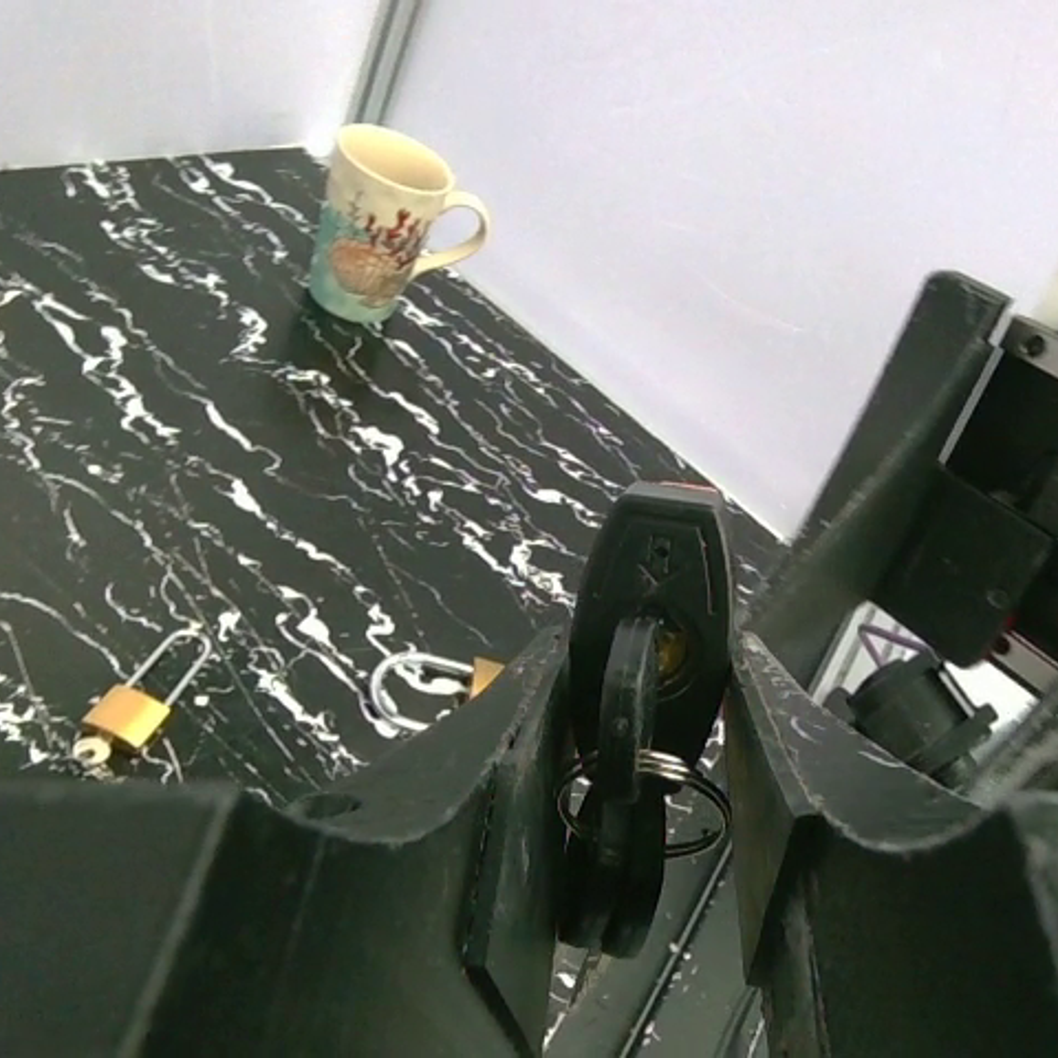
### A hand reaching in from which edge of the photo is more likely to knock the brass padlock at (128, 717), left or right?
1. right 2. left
2. left

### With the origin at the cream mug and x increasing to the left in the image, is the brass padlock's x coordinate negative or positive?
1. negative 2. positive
2. positive

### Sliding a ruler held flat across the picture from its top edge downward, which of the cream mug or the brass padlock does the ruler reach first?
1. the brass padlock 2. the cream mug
2. the cream mug

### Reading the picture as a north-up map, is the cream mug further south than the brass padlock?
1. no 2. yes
1. no

